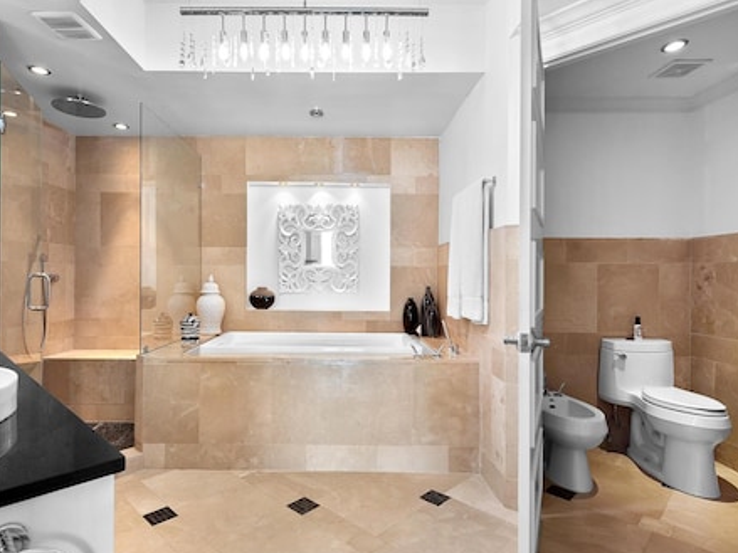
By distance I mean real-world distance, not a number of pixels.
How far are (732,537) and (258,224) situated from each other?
3360 millimetres

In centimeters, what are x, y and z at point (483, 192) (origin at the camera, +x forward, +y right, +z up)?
(241, 62, 46)

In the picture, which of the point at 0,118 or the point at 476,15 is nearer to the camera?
the point at 0,118

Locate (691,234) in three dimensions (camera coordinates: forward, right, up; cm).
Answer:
(299, 212, 28)

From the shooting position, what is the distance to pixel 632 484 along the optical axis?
2473 millimetres

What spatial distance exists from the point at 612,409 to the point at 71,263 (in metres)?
4.18

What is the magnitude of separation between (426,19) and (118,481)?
3.07m

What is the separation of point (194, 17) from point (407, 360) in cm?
231

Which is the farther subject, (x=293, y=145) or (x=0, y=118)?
(x=293, y=145)

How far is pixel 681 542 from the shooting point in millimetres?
1962

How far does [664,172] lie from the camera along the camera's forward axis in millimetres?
2991

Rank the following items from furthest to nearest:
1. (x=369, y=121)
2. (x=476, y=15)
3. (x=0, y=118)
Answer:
(x=369, y=121)
(x=476, y=15)
(x=0, y=118)

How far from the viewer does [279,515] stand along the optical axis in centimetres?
202

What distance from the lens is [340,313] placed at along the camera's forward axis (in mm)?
3597

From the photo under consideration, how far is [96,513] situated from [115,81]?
270 centimetres

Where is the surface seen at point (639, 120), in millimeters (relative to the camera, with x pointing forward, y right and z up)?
(2986, 1793, 1048)

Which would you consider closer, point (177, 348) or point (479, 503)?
point (479, 503)

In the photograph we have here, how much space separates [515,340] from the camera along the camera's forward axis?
4.67 ft

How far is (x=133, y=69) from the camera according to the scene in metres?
2.36

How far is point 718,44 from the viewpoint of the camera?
221 cm

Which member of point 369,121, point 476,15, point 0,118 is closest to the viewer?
point 0,118

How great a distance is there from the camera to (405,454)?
2487 millimetres

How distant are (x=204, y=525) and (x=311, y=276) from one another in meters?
2.02
